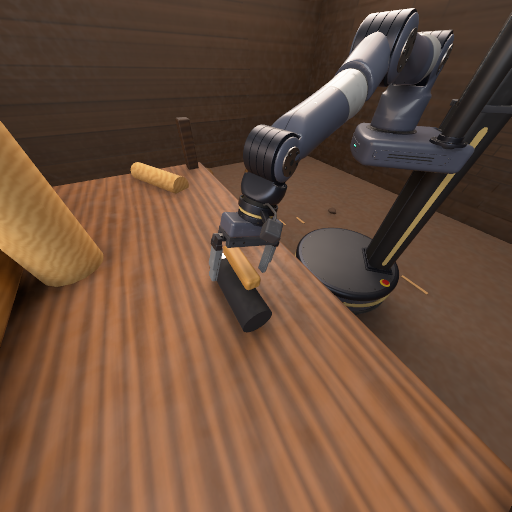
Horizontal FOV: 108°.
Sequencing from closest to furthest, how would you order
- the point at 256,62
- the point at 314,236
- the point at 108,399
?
the point at 108,399
the point at 314,236
the point at 256,62

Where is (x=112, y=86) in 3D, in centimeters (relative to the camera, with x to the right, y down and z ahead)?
(-139.5, -164.8, 180.2)

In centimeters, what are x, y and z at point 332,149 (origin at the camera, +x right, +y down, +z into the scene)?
(113.6, -158.1, 275.3)

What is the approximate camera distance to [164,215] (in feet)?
2.419

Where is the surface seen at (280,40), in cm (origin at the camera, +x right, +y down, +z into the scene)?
(29.5, -259.3, 223.1)

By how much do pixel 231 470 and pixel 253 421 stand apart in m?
0.062

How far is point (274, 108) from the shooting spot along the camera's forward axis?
2679 mm

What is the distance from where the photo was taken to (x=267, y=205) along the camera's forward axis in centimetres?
28.2

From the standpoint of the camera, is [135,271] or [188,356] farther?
[135,271]

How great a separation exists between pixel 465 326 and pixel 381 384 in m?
1.236

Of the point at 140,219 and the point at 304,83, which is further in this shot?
the point at 304,83

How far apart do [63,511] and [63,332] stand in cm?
29.0

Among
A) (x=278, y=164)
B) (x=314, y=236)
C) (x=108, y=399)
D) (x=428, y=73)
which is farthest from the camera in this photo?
(x=314, y=236)

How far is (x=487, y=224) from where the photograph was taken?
1.682m

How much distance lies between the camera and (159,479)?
0.868 feet

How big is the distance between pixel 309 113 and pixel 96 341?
23.11 inches

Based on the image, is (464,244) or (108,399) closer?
(108,399)

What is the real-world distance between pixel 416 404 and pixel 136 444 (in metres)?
0.472

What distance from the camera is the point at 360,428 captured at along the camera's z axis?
30.5cm

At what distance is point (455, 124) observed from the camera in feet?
1.663

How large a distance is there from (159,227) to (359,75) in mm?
676

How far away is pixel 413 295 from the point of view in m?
1.224

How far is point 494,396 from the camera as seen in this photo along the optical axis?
2.776ft
